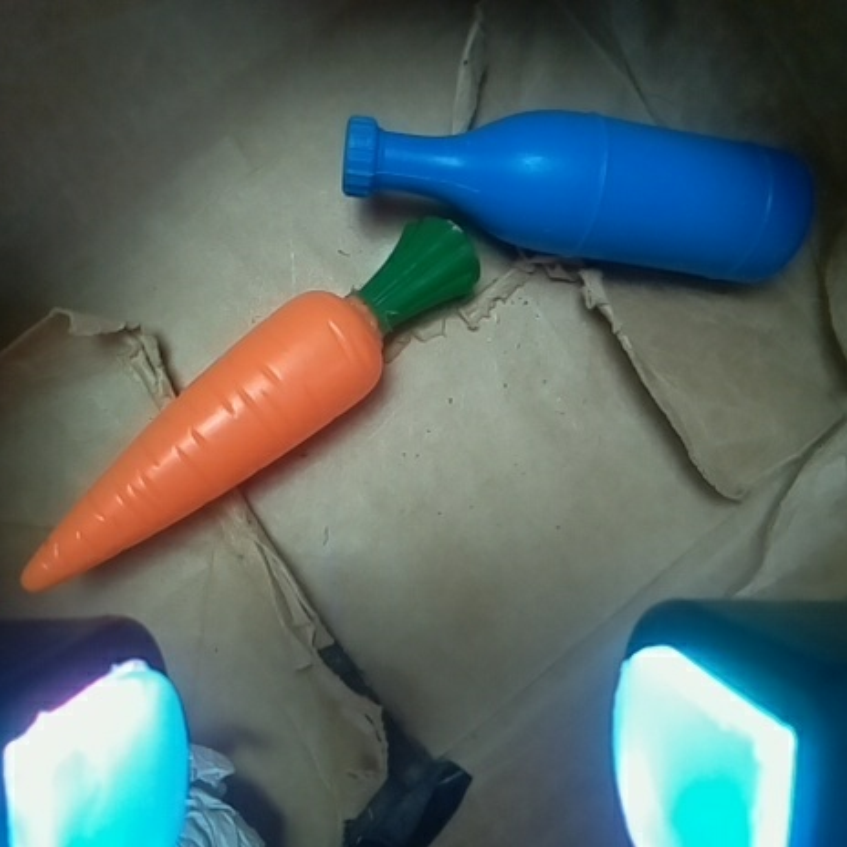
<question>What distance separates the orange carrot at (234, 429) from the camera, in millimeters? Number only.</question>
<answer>132</answer>
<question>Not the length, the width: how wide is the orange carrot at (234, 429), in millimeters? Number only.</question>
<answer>26</answer>
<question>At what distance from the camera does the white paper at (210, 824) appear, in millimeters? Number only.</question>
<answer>123</answer>
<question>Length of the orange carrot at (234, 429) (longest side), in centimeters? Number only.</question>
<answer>12.7</answer>
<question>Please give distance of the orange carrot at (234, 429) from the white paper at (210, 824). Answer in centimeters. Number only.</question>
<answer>8.4</answer>
